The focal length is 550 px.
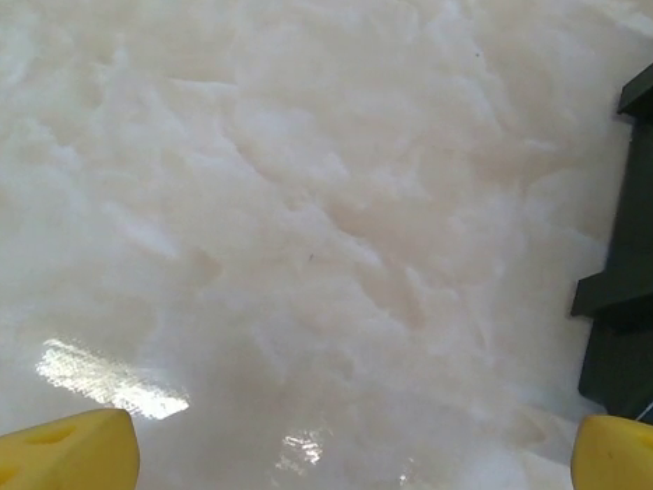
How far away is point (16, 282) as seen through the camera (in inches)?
6.74

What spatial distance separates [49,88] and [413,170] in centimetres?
13.0

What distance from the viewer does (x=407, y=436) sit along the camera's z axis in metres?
0.175

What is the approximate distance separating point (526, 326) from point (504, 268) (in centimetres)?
2.2

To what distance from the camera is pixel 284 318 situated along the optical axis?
0.591 ft

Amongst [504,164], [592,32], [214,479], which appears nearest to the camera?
[214,479]

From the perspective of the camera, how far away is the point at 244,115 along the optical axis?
198 mm

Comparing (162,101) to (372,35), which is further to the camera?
(372,35)

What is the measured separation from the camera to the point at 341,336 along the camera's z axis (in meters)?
0.181

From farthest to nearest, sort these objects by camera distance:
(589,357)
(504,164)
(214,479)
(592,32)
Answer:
1. (592,32)
2. (504,164)
3. (589,357)
4. (214,479)

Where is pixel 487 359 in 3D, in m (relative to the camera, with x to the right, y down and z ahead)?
(0.055, 0.039, 0.186)

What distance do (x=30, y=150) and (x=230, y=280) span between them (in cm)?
7.8

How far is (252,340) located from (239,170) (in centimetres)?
5.9

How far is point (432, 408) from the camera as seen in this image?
0.587ft

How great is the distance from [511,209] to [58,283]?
0.516ft

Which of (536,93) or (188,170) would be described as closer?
(188,170)

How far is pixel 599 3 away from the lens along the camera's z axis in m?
0.239

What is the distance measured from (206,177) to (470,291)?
100mm

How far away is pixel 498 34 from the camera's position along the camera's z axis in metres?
0.226

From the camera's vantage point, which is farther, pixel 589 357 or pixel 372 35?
pixel 372 35

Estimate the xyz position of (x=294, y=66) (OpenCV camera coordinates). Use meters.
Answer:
(-0.012, -0.067, 0.207)

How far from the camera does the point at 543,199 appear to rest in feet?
0.679

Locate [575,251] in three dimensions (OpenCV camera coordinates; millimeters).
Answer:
(94, 2, 203)
